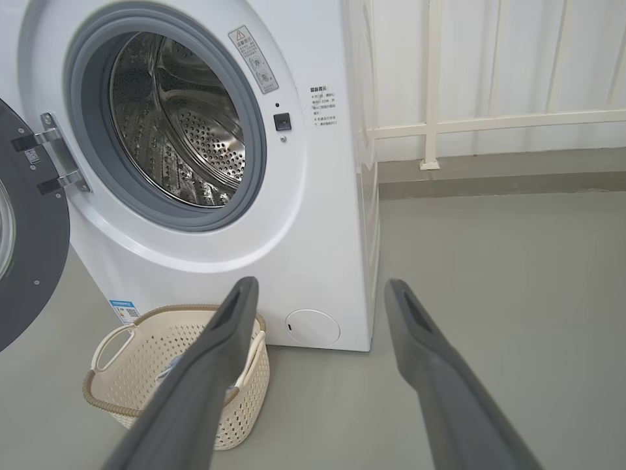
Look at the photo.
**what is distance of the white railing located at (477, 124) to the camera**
1093mm.

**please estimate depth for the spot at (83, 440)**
556mm.

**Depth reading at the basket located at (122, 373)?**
576mm.

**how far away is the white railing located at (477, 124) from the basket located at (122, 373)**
1210mm.

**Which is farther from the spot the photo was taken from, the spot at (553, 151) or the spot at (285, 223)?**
The spot at (553, 151).

